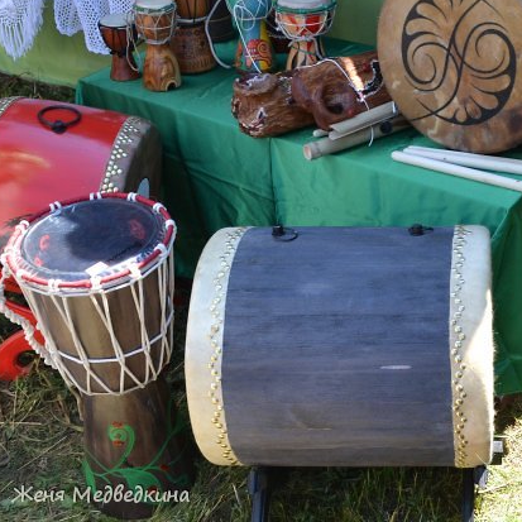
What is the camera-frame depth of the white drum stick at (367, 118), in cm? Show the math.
Edges: (328, 134), (396, 107)
Real size across the view: about 19.5 cm
Size in the image = sqrt((396 - 328)^2 + (134 - 107)^2) = 73 px
Focal length: about 930 px
Depth = focal length * real size / size in the image = 930 * 19.5 / 73 = 248.4 cm
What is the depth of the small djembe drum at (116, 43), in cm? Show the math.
Edges: (112, 14), (128, 81)
Real size across the view: about 22.5 cm
Size in the image = sqrt((128 - 112)^2 + (81 - 14)^2) = 69 px
Depth = focal length * real size / size in the image = 930 * 22.5 / 69 = 303.3 cm
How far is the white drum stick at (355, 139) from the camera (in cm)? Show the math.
Edges: (303, 152), (409, 125)
Real size across the view: about 29.0 cm
Size in the image = sqrt((409 - 303)^2 + (152 - 125)^2) = 109 px
Depth = focal length * real size / size in the image = 930 * 29.0 / 109 = 247.4 cm
